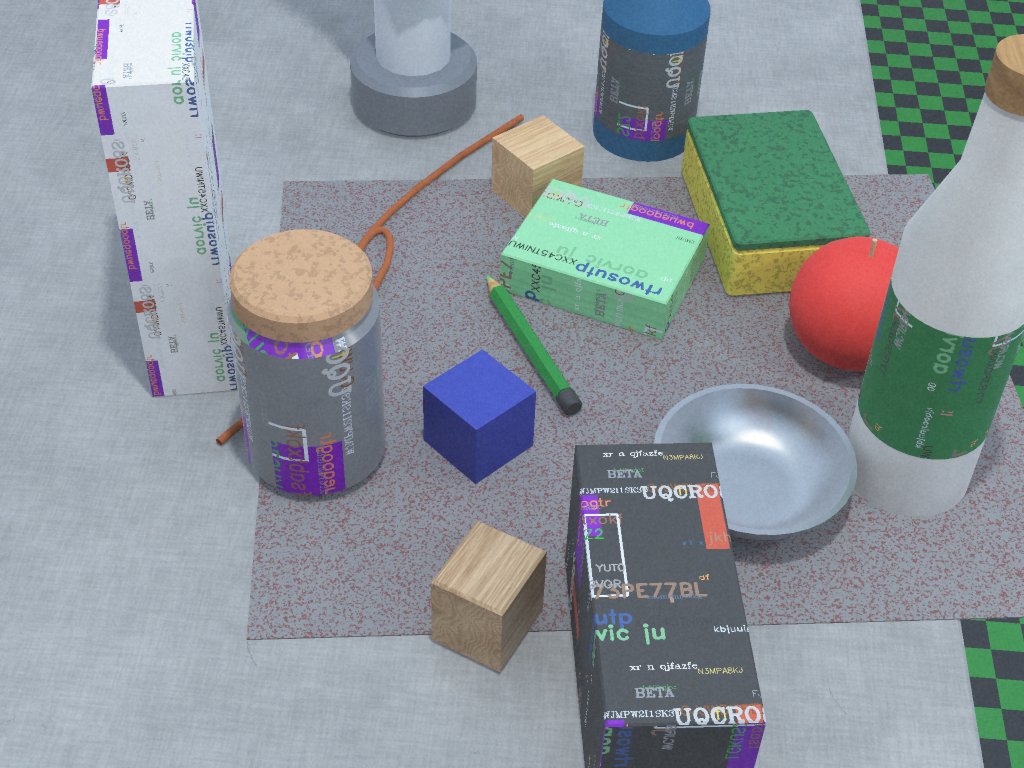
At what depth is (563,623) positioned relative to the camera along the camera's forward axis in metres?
0.66

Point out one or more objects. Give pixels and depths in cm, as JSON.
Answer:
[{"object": "block", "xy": [488, 595], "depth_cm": 61.7}]

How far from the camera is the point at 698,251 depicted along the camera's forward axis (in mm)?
808

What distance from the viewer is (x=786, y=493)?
71.1 cm

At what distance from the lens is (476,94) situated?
0.93 m

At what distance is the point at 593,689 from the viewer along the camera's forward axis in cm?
57.2

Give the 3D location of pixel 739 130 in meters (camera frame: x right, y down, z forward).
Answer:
(0.128, -0.143, 0.855)

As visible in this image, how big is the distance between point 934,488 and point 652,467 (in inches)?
6.11

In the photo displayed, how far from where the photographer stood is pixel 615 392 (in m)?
0.76

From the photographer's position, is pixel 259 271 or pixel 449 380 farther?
pixel 449 380

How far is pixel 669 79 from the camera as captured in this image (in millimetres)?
857

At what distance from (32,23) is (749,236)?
499mm

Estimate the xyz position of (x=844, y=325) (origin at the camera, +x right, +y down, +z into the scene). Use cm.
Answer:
(16.1, -2.8, 73.5)

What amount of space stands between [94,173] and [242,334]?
0.919ft

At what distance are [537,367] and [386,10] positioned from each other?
24.4 cm

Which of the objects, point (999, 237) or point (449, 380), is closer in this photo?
point (999, 237)

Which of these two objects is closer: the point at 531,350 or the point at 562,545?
the point at 562,545

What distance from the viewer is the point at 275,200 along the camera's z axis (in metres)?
0.86
